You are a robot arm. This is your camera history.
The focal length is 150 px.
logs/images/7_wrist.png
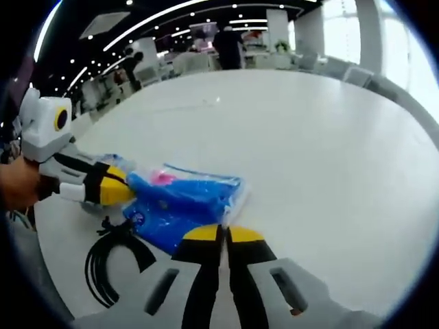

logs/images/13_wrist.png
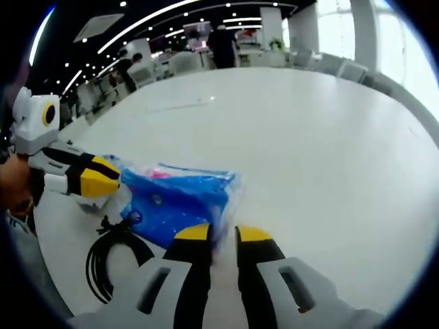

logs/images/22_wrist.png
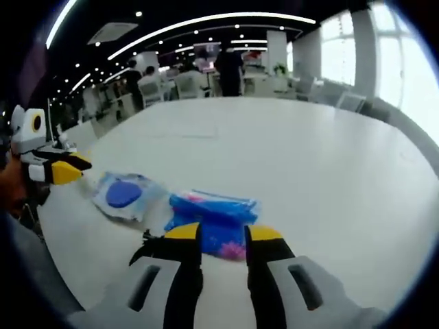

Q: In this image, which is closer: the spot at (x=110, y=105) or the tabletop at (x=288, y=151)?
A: It's the tabletop at (x=288, y=151).
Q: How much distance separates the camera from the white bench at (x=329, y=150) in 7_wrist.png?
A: Roughly 7.3 inches from the viewpoint.
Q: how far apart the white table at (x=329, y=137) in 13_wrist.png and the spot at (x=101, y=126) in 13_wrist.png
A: Roughly 31.6 inches.
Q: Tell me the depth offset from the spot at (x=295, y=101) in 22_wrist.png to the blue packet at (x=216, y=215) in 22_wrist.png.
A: I'd say -24.8 inches.
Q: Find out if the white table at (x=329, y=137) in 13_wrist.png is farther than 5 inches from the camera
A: yes
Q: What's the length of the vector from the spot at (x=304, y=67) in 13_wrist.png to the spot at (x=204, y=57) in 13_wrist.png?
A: I get 80.5 inches.
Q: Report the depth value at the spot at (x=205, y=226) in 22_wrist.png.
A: Approximately 7.9 inches.
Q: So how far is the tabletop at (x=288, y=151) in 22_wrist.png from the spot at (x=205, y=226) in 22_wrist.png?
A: Straight line: 11.2 inches.
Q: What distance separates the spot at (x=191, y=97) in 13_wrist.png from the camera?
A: 17.2 inches.
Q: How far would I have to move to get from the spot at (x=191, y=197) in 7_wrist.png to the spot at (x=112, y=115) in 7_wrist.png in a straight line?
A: Estimated: 28.7 inches.
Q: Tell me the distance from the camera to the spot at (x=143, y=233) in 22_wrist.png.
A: Approximately 7.3 inches.
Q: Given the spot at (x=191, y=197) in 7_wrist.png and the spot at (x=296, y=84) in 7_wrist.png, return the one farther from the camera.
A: My answer is the spot at (x=296, y=84) in 7_wrist.png.
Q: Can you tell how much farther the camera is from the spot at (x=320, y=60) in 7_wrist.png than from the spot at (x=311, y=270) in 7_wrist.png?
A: Roughly 56.5 inches farther from the camera.
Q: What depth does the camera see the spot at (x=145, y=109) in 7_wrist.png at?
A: Around 18.2 inches.
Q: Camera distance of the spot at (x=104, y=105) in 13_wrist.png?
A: Depth: 136.9 inches.
